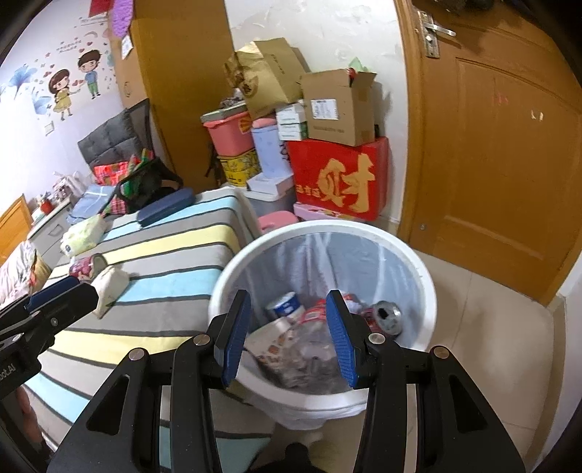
What's the depth of the red can at (x=384, y=315) in this frame? -> 22.9 centimeters
Taking depth into account, what's the distance between the spot at pixel (x=119, y=289) and the plastic bottle at (x=313, y=324)? -> 28.1 centimeters
Please tell me the depth of the blue-and-white cup at (x=286, y=309) as seen from the camera. -> 28.6 centimeters
What's the range from the camera to the plastic bottle at (x=313, y=324)? -> 22.6 centimeters
What distance separates the spot at pixel (x=308, y=261) from the camera? -> 32.8 centimeters
how far away is the blue-and-white cup at (x=286, y=309) from the white bin at (x=327, y=227) -> 12.4 centimeters
